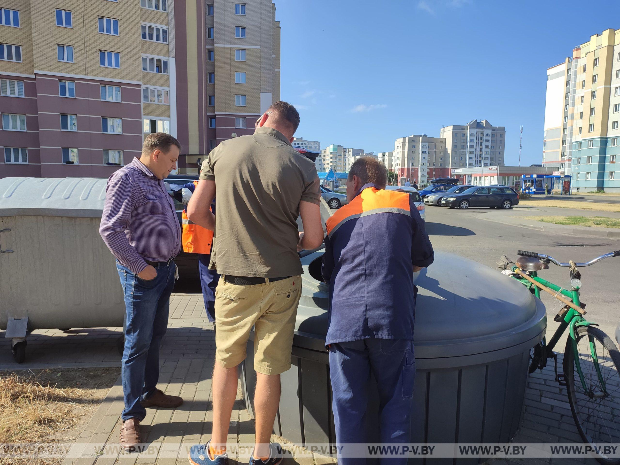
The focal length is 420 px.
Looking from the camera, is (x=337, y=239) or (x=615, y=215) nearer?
(x=337, y=239)

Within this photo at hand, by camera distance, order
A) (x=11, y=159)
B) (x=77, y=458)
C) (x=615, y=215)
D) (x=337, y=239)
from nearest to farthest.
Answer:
(x=337, y=239) < (x=77, y=458) < (x=615, y=215) < (x=11, y=159)

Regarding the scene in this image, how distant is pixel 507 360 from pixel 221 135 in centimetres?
4537

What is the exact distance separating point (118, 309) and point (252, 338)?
71.8 inches

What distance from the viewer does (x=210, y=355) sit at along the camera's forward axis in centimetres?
406

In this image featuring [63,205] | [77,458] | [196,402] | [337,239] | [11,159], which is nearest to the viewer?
[337,239]

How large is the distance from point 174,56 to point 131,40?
4.65 m

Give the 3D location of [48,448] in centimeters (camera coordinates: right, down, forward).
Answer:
(-163, 135, 262)

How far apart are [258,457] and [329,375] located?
588 millimetres

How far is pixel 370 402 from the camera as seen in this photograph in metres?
2.18

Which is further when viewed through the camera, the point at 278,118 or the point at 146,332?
the point at 146,332

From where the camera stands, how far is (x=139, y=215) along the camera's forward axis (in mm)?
2703

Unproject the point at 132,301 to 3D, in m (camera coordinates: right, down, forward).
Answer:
(-1.11, 0.43, 2.64)

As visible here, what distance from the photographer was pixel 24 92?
1356 inches

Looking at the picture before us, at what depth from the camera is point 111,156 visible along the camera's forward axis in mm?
35719

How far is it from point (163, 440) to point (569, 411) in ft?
9.71

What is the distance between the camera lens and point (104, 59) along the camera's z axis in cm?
3450

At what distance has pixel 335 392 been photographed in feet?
6.51

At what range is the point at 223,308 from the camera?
221 centimetres

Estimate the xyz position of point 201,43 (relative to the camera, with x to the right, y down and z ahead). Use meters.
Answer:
(-10.60, -18.51, 41.19)

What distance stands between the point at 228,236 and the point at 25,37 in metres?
42.2

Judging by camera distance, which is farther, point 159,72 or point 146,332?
point 159,72

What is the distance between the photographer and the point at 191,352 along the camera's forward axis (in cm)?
413
